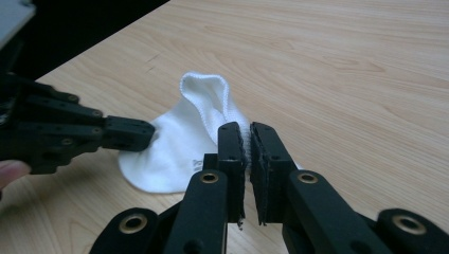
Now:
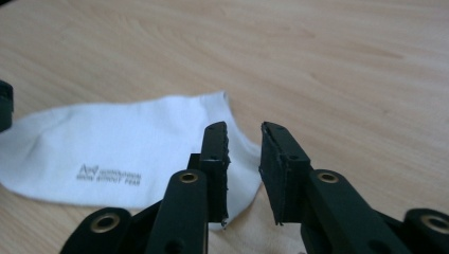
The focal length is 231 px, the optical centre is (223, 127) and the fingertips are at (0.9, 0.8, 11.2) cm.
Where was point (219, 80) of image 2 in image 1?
[296, 110]
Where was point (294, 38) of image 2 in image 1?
[364, 72]
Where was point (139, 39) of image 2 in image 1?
[217, 71]
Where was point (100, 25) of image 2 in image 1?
[181, 58]
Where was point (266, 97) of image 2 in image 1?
[342, 128]
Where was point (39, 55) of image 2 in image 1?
[134, 83]
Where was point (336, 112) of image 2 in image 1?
[415, 145]
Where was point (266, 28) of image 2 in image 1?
[334, 61]
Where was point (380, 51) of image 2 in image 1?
out of view
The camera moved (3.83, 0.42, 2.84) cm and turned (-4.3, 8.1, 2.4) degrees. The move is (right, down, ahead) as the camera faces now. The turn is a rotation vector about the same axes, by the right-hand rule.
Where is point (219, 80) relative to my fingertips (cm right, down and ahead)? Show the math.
Same point in image 1: (296, 110)
Lens distortion: small
With the camera's turn undone = (296, 110) rotated by (4.3, -8.1, -2.4) degrees = (261, 91)
Parallax in x = 261 − 219 = 42 px
Pixels from centre = 261 − 223 = 38 px
Depth = (focal length × move right − pixels from centre × move ahead) ÷ parallax = (231 × 3.83 − 38 × 2.84) ÷ 42 = (884.73 − 107.92) ÷ 42 = 776.81 ÷ 42 = 18.5 cm
Right of the camera = (x − centre x) × depth ÷ focal length = (219 − 223) × 18.5 ÷ 231 = -0.3 cm
Down from the camera = (y − centre y) × depth ÷ focal length = (80 − 127) × 18.5 ÷ 231 = -3.8 cm
From the fingertips = (right, down, depth) − fingertips = (-0.3, -3.8, 18.5) − (0.9, 0.8, 11.2) = (-1.2, -4.6, 7.3) cm
Between the fingers? no
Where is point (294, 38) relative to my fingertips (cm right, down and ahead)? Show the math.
Same point in image 1: (364, 72)
Lens distortion: small
With the camera's turn undone = (364, 72) rotated by (4.3, -8.1, -2.4) degrees = (322, 53)
Parallax in x = 322 − 294 = 28 px
Pixels from centre = 322 − 223 = 99 px
Depth = (focal length × move right − pixels from centre × move ahead) ÷ parallax = (231 × 3.83 − 99 × 2.84) ÷ 28 = (884.73 − 281.16) ÷ 28 = 603.57 ÷ 28 = 21.6 cm
Right of the camera = (x − centre x) × depth ÷ focal length = (294 − 223) × 21.6 ÷ 231 = 6.6 cm
Down from the camera = (y − centre y) × depth ÷ focal length = (38 − 127) × 21.6 ÷ 231 = -8.3 cm
From the fingertips = (right, down, depth) − fingertips = (6.6, -8.3, 21.6) − (0.9, 0.8, 11.2) = (5.7, -9.1, 10.4) cm
Between the fingers? no
